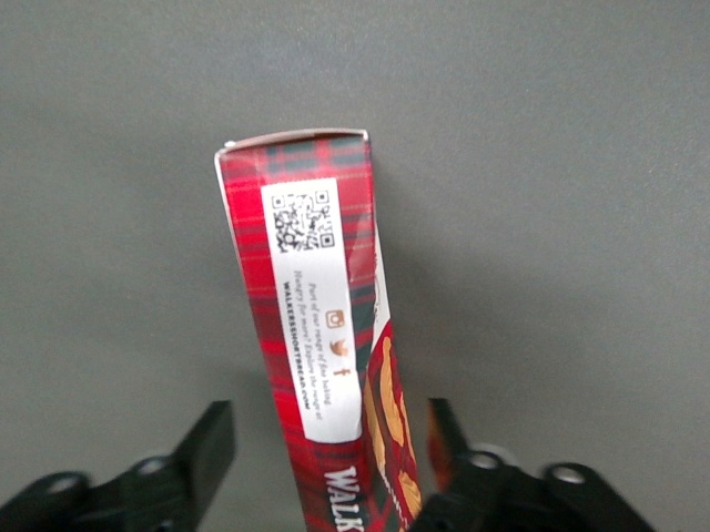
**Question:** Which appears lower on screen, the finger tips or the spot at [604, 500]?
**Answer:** The spot at [604, 500] is lower in the image.

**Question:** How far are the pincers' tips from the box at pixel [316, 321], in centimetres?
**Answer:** 6.3 cm in a straight line.

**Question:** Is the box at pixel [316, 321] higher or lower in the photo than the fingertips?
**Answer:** The box at pixel [316, 321] is higher in the photo.

